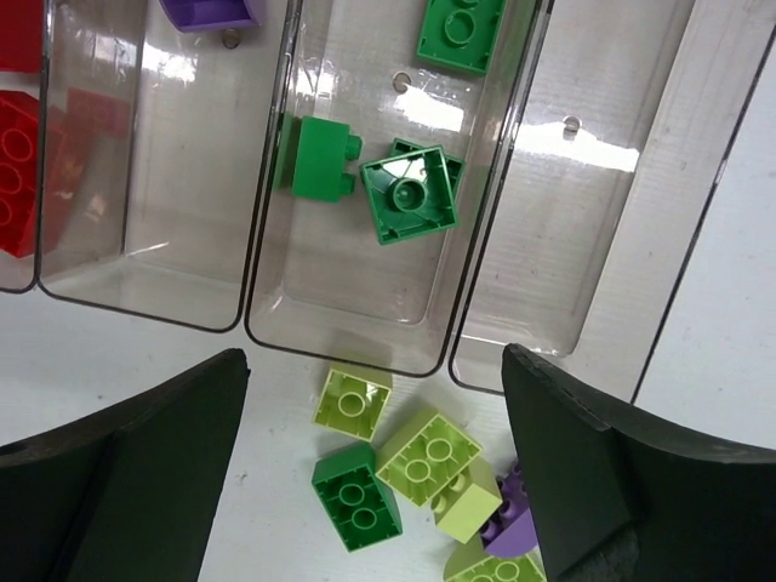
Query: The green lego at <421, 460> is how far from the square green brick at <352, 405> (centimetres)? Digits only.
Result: 4.5
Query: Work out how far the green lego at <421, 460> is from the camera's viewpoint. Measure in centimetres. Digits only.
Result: 24.1
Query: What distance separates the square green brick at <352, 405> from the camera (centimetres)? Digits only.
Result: 23.8
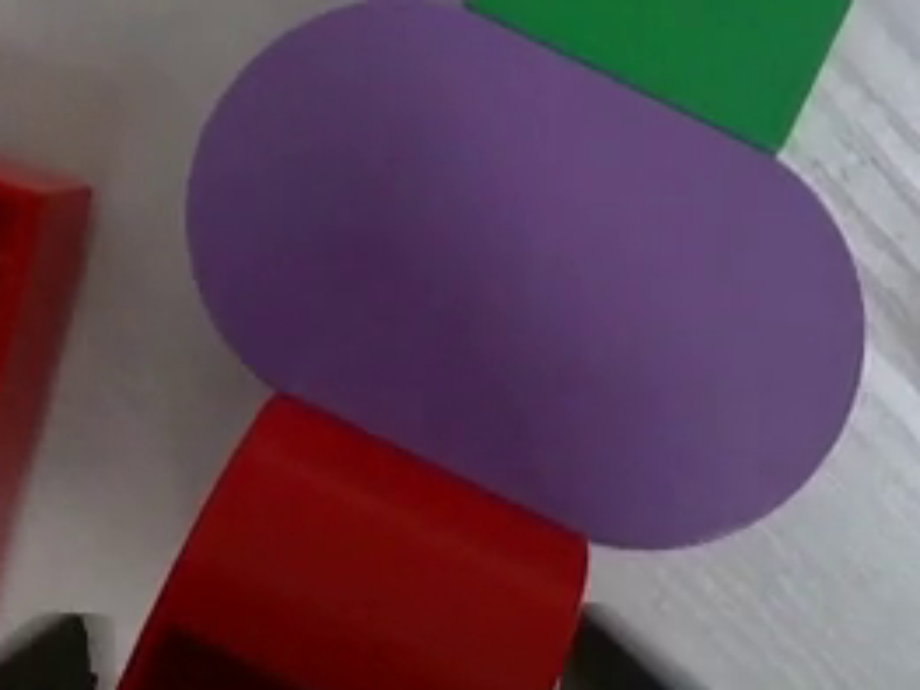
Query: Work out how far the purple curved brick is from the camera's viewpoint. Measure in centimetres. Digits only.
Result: 12.1
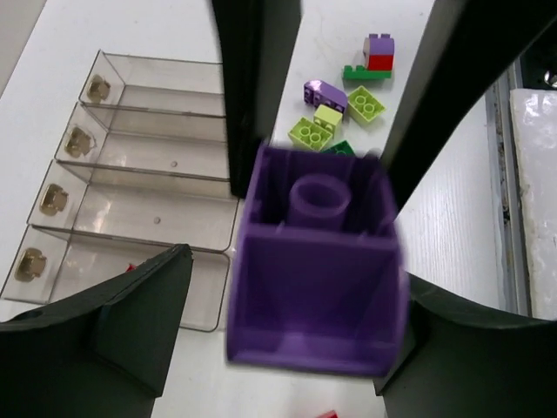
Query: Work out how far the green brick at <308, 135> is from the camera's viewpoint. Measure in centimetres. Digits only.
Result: 42.8
